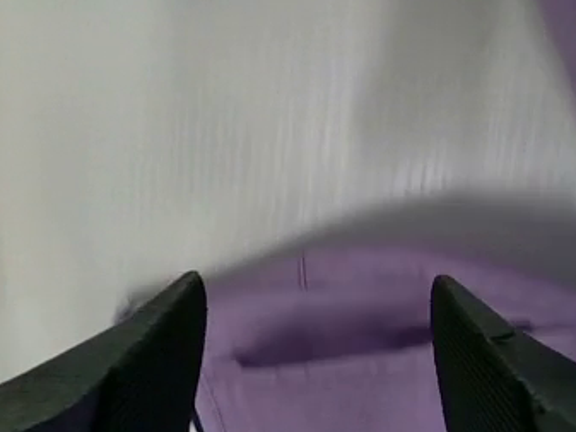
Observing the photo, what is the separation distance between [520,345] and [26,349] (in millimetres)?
280

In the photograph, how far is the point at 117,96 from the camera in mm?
262

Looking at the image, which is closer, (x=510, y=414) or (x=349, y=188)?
(x=510, y=414)

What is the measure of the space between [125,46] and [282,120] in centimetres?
6.7

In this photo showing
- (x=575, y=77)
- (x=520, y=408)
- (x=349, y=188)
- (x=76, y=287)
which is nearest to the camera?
(x=520, y=408)

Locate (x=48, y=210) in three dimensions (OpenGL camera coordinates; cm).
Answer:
(-10.2, 0.2, -29.3)

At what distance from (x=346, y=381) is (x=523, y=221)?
0.09 metres

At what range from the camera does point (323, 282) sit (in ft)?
0.81

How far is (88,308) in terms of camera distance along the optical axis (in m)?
0.30

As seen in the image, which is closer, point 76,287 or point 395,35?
point 395,35

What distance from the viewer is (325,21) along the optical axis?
0.23 meters

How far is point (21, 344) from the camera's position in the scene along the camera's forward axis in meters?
0.33

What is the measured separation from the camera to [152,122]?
0.26 meters

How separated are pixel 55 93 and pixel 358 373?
16.1 cm

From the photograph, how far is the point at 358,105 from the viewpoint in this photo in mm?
232

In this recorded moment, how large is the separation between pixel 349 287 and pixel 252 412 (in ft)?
0.22

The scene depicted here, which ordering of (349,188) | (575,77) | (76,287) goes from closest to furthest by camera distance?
(575,77)
(349,188)
(76,287)

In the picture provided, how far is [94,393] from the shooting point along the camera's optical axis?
0.08 m

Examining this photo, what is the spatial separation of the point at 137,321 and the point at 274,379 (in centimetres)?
15.5

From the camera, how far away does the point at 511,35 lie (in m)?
0.21

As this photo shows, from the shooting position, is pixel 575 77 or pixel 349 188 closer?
pixel 575 77

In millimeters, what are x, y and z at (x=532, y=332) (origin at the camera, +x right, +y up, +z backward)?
(79, -37, -212)

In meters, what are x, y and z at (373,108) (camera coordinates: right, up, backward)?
(0.030, 0.037, -0.230)
